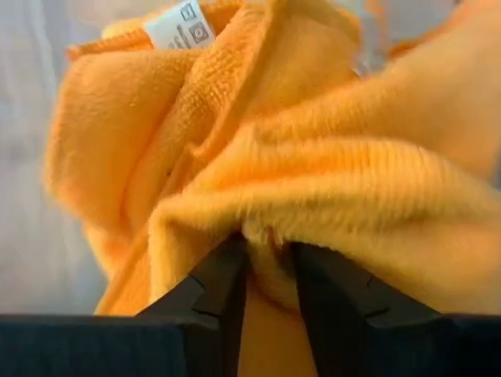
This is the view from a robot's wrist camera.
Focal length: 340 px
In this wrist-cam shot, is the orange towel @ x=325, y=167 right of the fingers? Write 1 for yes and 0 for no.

1

